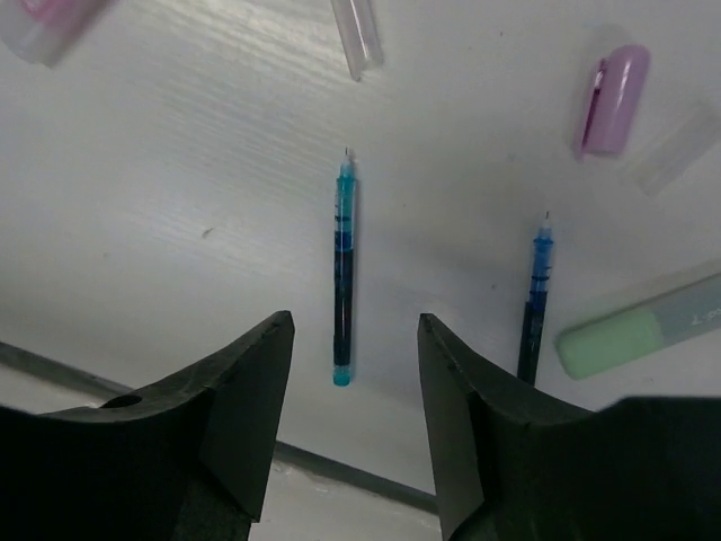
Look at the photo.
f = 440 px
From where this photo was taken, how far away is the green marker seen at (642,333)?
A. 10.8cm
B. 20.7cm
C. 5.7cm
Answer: B. 20.7cm
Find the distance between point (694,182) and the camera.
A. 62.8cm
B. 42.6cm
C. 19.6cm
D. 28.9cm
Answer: C. 19.6cm
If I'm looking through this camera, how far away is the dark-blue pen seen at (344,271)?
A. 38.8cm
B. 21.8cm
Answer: B. 21.8cm
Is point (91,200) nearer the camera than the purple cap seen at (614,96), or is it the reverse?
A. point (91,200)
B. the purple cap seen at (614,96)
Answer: B. the purple cap seen at (614,96)
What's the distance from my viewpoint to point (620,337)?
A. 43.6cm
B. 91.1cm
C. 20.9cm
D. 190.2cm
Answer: C. 20.9cm
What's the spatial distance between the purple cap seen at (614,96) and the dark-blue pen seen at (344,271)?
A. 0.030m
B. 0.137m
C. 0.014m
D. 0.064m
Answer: B. 0.137m
